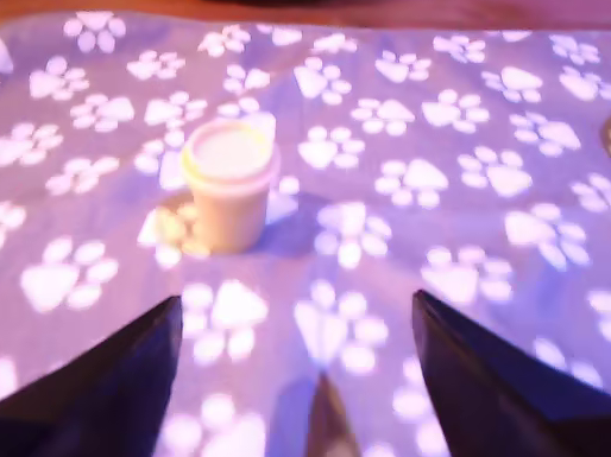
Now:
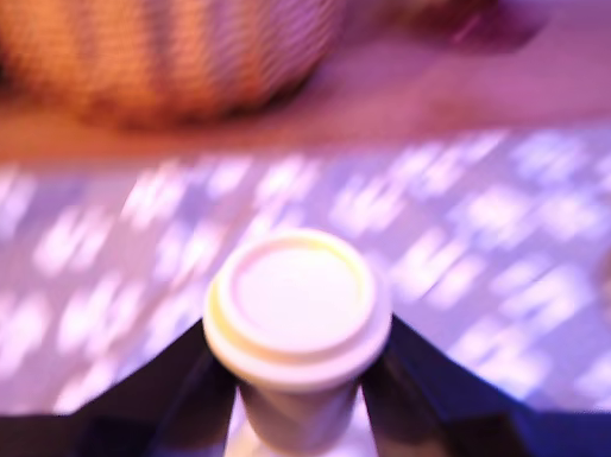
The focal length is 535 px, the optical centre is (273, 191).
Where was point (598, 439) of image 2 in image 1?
on the gripper
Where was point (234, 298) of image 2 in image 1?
moved
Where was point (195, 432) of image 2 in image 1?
on the gripper
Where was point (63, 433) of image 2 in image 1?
on the gripper
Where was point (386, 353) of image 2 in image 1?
on the gripper
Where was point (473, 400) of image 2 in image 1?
on the gripper
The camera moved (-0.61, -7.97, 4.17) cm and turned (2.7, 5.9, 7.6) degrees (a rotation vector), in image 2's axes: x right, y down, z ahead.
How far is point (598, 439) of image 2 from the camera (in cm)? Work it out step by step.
In image 1: it moves with the camera, so can't triangulate
Depth by eye ≈ 5.3 cm
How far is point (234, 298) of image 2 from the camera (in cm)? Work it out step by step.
In image 1: it moved, so can't triangulate
Depth by eye ≈ 10.0 cm
